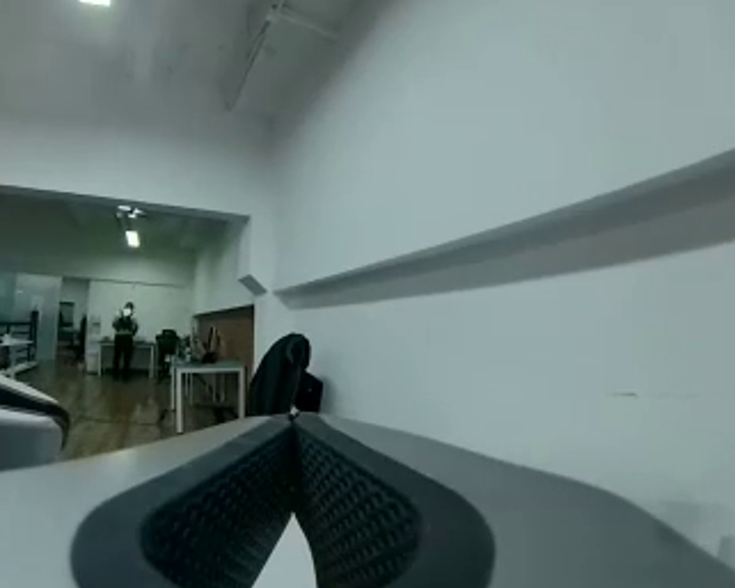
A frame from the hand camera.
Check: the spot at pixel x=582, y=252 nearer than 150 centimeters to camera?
Yes
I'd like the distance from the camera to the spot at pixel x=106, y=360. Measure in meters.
Approx. 4.584 meters
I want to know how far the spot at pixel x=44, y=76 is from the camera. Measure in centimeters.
Approx. 176.7 centimeters
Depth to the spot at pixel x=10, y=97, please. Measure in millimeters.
Approx. 1610 millimeters
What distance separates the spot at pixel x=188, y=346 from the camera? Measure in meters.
Approx. 4.391 meters
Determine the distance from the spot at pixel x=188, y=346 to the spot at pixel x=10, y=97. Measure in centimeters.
Approx. 367.7 centimeters
